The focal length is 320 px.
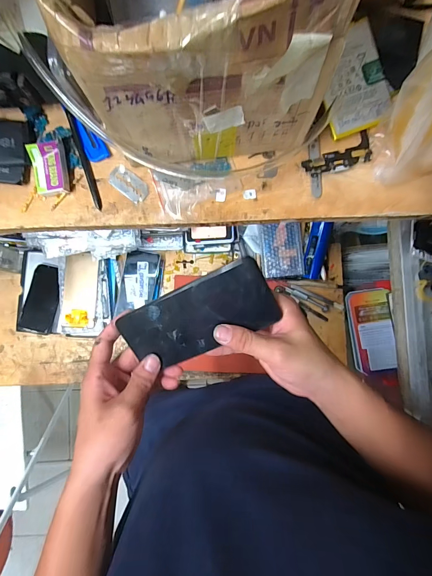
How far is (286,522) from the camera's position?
235 millimetres

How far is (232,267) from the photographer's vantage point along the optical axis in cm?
31.3

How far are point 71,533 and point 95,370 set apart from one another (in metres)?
0.15

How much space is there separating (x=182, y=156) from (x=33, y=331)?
1.848 feet

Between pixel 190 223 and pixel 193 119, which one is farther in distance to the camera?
pixel 190 223

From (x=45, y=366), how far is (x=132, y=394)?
1.561 feet

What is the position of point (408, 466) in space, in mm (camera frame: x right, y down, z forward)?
(184, 171, 309)

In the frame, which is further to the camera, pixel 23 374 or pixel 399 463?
pixel 23 374

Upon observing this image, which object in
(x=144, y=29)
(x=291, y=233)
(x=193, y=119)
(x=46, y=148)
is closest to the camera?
(x=144, y=29)

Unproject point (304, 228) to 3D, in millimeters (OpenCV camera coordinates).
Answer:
(189, -126, 688)

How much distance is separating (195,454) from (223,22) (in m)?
0.35

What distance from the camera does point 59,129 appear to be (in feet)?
1.06

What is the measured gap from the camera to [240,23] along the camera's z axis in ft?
0.52

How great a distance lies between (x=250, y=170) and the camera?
0.31 meters

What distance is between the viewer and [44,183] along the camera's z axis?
1.007 ft

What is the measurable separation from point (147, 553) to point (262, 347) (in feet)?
0.61

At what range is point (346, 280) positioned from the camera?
0.80 meters

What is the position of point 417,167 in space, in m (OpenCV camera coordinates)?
(0.180, -0.108, 0.290)

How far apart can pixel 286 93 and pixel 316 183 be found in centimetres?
10.9

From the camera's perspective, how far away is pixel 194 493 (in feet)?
0.93

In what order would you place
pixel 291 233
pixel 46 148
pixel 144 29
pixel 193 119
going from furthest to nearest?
1. pixel 291 233
2. pixel 46 148
3. pixel 193 119
4. pixel 144 29

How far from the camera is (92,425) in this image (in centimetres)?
30.8

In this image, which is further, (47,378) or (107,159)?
(47,378)
